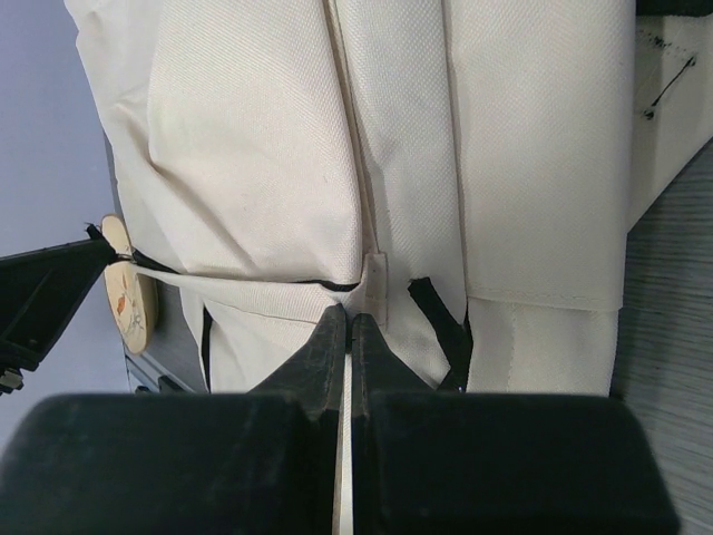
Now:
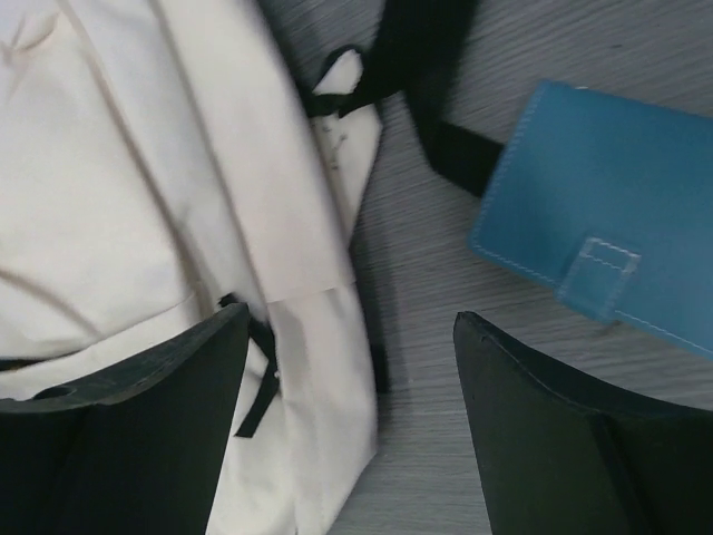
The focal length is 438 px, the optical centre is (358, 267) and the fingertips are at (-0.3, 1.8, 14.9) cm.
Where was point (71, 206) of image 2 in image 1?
[242, 112]
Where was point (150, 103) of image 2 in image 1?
out of view
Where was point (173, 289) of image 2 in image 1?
[347, 254]
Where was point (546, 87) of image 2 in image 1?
out of view
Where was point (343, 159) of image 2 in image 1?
[670, 105]
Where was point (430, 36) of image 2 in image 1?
out of view
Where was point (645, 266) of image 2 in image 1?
out of view
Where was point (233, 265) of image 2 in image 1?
[436, 240]
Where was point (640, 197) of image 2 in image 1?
out of view
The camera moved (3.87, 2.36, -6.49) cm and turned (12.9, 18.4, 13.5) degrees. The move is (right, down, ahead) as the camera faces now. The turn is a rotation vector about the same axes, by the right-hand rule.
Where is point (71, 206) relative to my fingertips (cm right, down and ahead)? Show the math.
Match in image 1: (242, 112)
Lens distortion: small
With the camera's turn undone = (242, 112) rotated by (-12.9, -18.4, -13.5) degrees = (55, 252)
Parallax in y = 252 − 206 = 46 px
Pixels from centre = 252 − 267 = -15 px
Depth = (focal length × move down − pixels from centre × move ahead) ÷ parallax = (438 × 2.36 − (-15) × (-6.49)) ÷ 46 = (1033.68 − 97.35) ÷ 46 = 936.33 ÷ 46 = 20.4 cm
Right of the camera ≈ -13.6 cm
Down from the camera ≈ -2.8 cm
Offset = (right, down, depth) − fingertips = (-13.6, -2.8, 20.4) − (-0.3, 1.8, 14.9) = (-13.3, -4.6, 5.5) cm
Would the fingertips close on that exact spot? no
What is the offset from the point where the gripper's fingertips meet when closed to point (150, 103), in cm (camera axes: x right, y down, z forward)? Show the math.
Match in image 1: out of view, so can't triangulate
Estimated depth ≈ 19.4 cm
Right of the camera ≈ -9.3 cm
Down from the camera ≈ -7.4 cm
Offset = (right, down, depth) − fingertips = (-9.3, -7.4, 19.4) − (-0.3, 1.8, 14.9) = (-9.0, -9.2, 4.5) cm
Would the fingertips close on that exact spot? no
